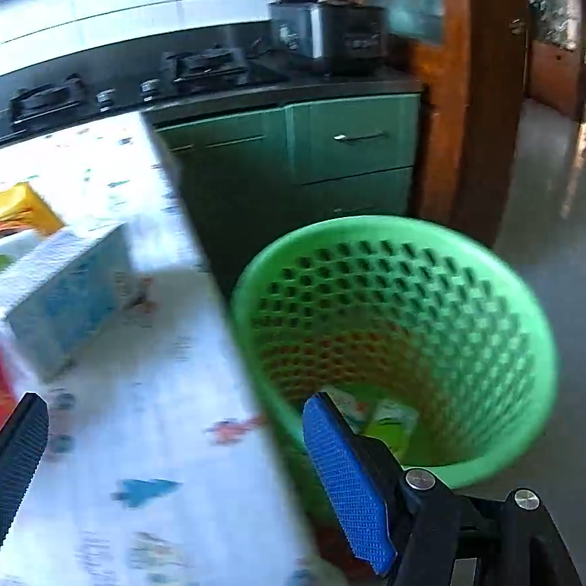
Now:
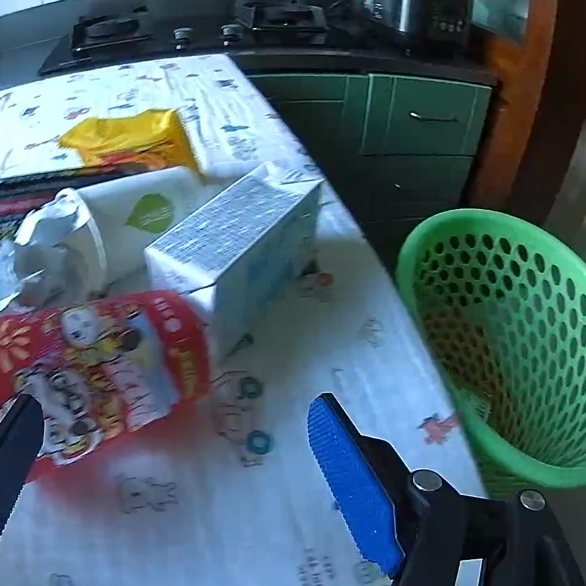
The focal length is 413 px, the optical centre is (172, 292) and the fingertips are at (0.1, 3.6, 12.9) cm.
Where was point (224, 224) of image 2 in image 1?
[26, 272]
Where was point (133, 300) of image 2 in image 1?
out of view
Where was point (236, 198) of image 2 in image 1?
[47, 249]
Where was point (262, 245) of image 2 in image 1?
[54, 285]
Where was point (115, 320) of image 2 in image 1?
out of view
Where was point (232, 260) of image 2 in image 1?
[22, 300]
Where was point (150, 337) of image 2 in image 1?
out of view
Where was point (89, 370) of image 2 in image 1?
out of view
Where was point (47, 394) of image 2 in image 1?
out of view
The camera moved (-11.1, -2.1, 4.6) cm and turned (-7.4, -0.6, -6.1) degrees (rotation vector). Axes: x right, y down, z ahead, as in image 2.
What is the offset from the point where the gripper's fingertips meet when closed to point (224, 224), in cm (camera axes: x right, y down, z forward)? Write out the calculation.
Match in image 1: (26, 272)
Lens distortion: small
With the camera's turn undone = (26, 272) rotated by (7.4, 0.6, 6.1) degrees = (34, 203)
Parallax in x = 34 - 224 = -190 px
Pixels from centre = 34 - 172 = -138 px
Depth = (focal length * move right - pixels from centre * move ahead) / parallax = (413 * (-11.1) - (-138) * 4.6) / (-190) = (-4584.3 - (-634.8)) / (-190) = -3949.5 / (-190) = 20.8 cm
Right of the camera = (x - centre x) * depth / focal length = (224 - 172) * 20.8 / 413 = 2.6 cm
Down from the camera = (y - centre y) * depth / focal length = (224 - 292) * 20.8 / 413 = -3.4 cm
Offset = (right, down, depth) - fingertips = (2.6, -3.4, 20.8) - (0.1, 3.6, 12.9) = (2.5, -7.0, 7.9) cm
Would the fingertips close on that exact spot? no
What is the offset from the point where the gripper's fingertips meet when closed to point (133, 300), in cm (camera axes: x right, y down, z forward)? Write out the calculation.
Match in image 1: out of view, so can't triangulate
Depth by eye ~ 18.1 cm
Right of the camera = (x - centre x) * depth / focal length = (133 - 172) * 18.1 / 413 = -1.7 cm
Down from the camera = (y - centre y) * depth / focal length = (300 - 292) * 18.1 / 413 = 0.4 cm
Offset = (right, down, depth) - fingertips = (-1.7, 0.4, 18.1) - (0.1, 3.6, 12.9) = (-1.8, -3.2, 5.2) cm
Would the fingertips close on that exact spot? no
